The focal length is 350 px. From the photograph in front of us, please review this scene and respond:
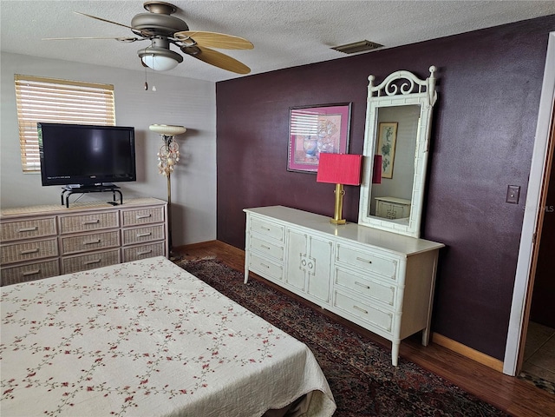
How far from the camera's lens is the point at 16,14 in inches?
92.6

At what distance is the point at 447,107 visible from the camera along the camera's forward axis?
8.46 ft

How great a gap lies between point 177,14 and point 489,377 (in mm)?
3131

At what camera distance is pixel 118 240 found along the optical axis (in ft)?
12.7

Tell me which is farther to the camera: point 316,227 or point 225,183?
point 225,183

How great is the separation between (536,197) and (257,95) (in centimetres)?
308

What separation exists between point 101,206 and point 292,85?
7.94ft

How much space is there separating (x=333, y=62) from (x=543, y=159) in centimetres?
196

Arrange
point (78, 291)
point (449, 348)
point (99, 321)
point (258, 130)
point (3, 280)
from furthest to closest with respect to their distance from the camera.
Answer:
point (258, 130), point (3, 280), point (449, 348), point (78, 291), point (99, 321)

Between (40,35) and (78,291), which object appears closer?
(78,291)

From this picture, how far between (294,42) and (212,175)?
8.60ft

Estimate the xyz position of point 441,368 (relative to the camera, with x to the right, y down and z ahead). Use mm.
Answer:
(1137, 1107, 2443)

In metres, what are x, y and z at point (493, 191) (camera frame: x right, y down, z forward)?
(1.46, -0.11, 2.39)

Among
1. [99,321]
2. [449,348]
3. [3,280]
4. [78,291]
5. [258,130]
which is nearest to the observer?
[99,321]

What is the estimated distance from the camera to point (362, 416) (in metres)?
1.97

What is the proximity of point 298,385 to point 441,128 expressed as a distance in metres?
2.06

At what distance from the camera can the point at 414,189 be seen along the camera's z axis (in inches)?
107

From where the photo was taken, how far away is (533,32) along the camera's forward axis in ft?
7.13

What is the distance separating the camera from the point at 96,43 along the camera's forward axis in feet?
9.81

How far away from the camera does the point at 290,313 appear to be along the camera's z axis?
3.17 m

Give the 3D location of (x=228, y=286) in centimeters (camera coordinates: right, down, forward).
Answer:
(-52, 82, 373)

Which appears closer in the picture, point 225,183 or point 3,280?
point 3,280

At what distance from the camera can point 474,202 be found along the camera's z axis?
249 cm
